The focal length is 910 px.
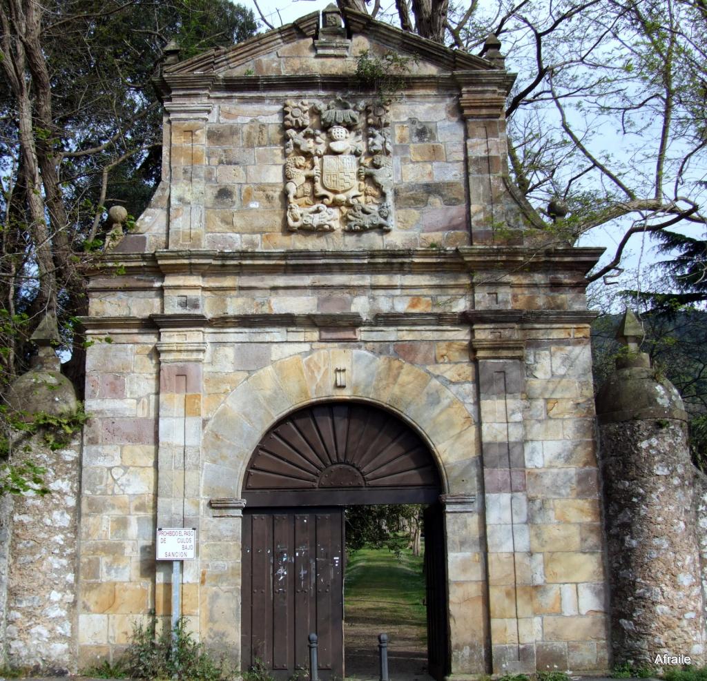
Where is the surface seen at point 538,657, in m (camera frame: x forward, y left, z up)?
(9.34, -1.90, -3.27)

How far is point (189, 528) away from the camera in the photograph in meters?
9.43

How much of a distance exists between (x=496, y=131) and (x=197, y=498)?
5389 millimetres

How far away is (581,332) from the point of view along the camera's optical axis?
10.1m

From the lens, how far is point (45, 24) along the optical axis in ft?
47.5

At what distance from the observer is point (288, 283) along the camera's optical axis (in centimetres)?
1009

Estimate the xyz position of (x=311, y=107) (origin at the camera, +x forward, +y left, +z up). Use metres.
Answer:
(10.62, 0.49, 2.74)

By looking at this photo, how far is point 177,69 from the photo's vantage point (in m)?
10.6

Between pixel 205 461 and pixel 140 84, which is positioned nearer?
pixel 205 461

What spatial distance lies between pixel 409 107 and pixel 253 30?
9687mm

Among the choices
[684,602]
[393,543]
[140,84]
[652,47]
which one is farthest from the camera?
[393,543]

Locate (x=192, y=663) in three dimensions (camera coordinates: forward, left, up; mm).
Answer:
(9039, 1610, -3227)

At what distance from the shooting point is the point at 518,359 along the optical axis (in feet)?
32.6

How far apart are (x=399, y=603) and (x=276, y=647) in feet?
33.9

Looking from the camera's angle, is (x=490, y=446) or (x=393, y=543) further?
(x=393, y=543)

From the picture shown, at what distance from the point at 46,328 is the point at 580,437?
6.02 meters

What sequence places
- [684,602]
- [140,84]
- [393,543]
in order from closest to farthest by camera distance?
[684,602]
[140,84]
[393,543]

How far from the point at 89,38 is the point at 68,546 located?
9639 mm

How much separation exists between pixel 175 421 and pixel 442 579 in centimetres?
336

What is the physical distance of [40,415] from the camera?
9.55m

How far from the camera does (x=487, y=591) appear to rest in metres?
9.38

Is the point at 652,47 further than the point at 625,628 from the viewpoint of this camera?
Yes

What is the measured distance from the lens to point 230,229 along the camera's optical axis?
10.3 m
